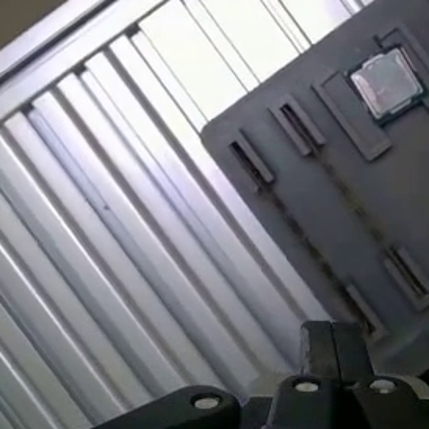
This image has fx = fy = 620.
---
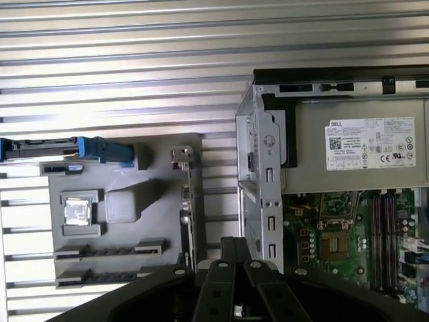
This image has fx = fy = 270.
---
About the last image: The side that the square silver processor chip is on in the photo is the left.
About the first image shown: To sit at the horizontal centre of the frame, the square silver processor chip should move left.
